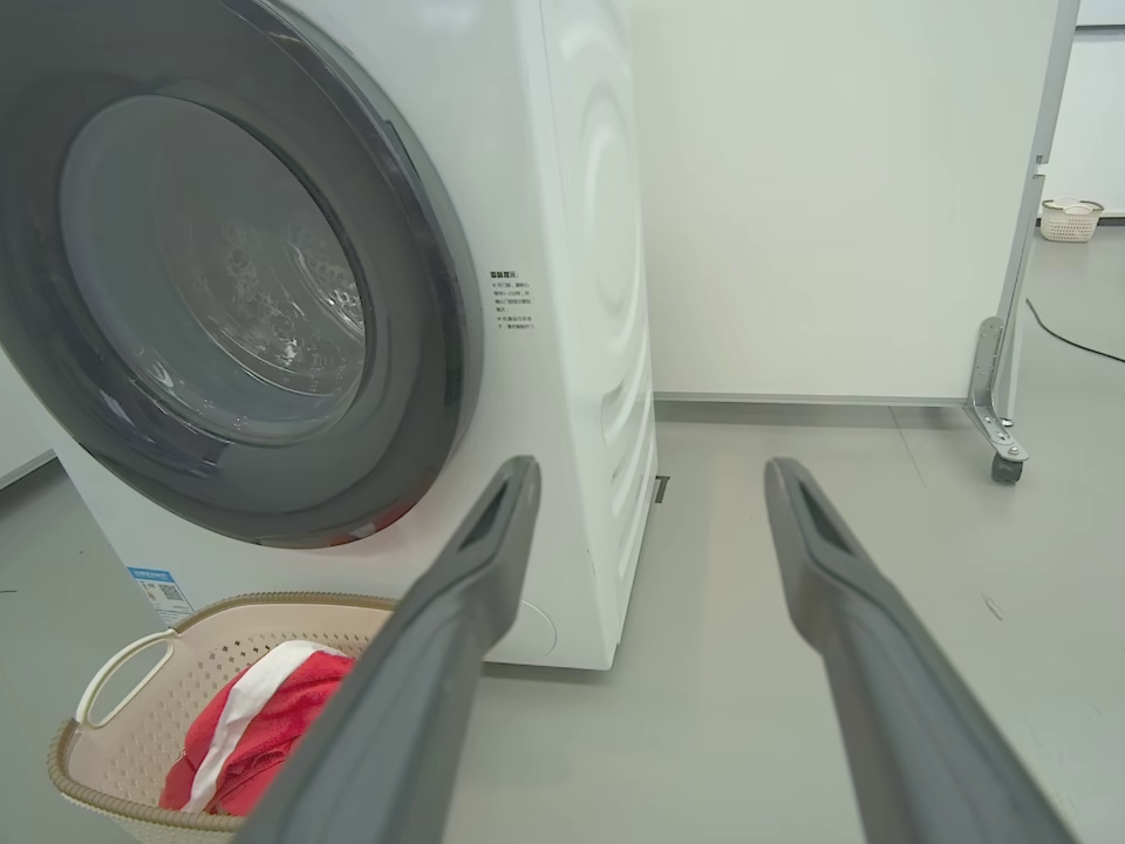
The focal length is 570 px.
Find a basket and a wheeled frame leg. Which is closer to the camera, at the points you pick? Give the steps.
Basket: pixel (110, 757), depth ≈ 47.5 cm
Wheeled frame leg: pixel (1011, 455), depth ≈ 83.6 cm
Depths: 47.5 < 83.6
Closer: basket
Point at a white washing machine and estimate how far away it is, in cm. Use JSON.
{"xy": [293, 197], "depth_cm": 41.4}
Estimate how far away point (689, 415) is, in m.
1.21
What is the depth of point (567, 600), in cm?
57.0
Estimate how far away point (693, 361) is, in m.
1.03
